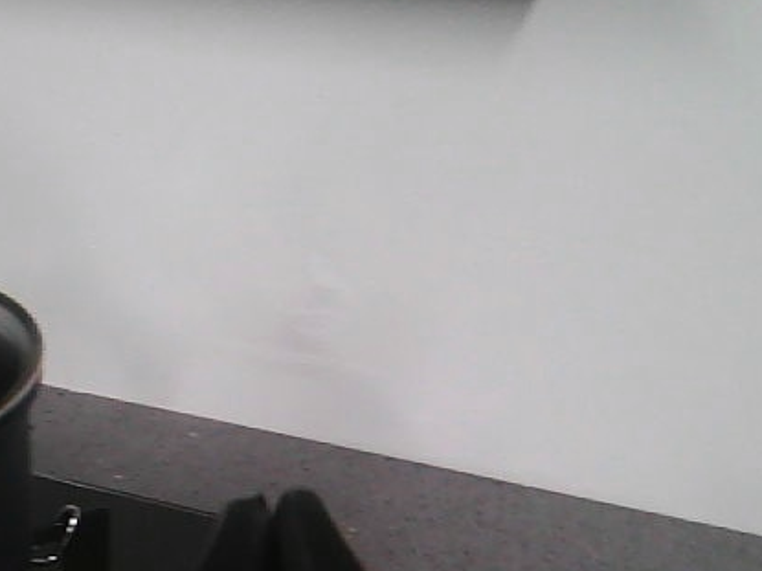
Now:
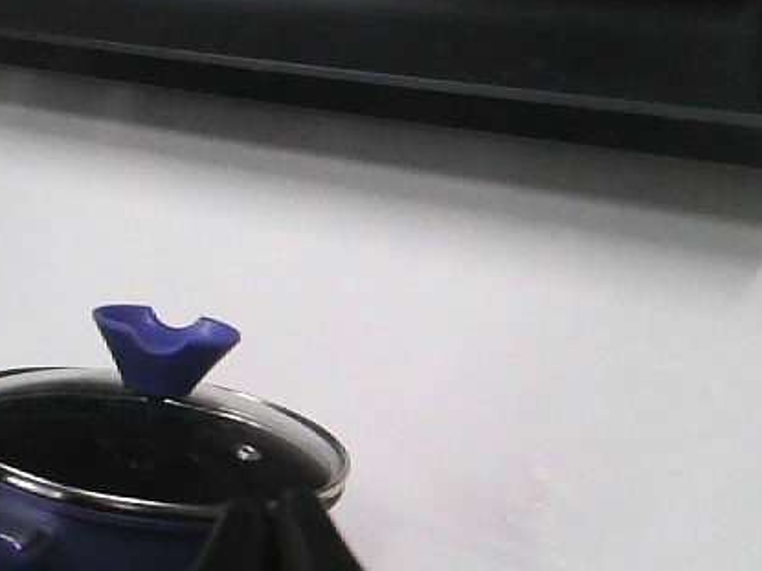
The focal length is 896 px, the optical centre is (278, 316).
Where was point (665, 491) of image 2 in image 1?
[450, 276]
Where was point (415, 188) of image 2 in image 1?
out of view
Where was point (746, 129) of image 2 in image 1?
out of view
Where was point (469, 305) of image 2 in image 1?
[217, 99]
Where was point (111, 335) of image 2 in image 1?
out of view
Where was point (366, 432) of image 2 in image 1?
[131, 261]
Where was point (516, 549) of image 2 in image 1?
[309, 360]
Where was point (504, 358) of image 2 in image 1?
[265, 157]
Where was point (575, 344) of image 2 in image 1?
[340, 129]
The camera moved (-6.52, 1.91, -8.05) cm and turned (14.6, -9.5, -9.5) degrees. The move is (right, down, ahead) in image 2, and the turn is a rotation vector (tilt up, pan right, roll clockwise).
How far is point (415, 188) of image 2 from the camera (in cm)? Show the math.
In image 1: out of view, so can't triangulate
Depth by eye ≈ 60.1 cm
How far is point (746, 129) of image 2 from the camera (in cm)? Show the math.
In image 1: out of view, so can't triangulate
Depth by eye ≈ 45.7 cm
